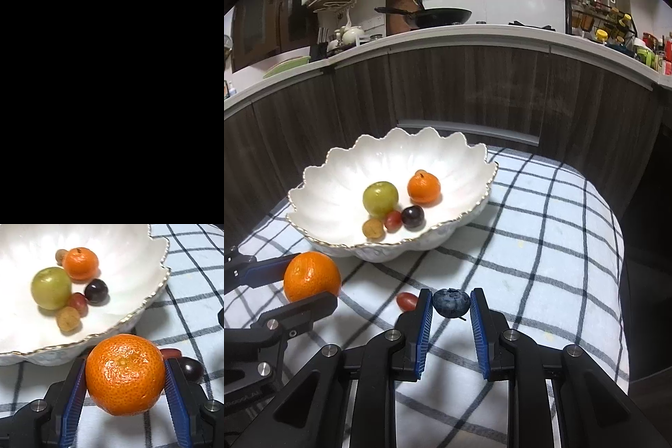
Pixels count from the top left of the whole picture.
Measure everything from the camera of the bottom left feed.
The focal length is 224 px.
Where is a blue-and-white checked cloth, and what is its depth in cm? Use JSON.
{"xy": [200, 262], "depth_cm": 32.4}
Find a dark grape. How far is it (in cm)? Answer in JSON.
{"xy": [191, 368], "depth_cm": 18.0}
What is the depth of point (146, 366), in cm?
10.3
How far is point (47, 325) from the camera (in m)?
0.233
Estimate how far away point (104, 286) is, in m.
0.249
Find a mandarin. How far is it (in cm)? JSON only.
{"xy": [124, 375], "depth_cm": 10.0}
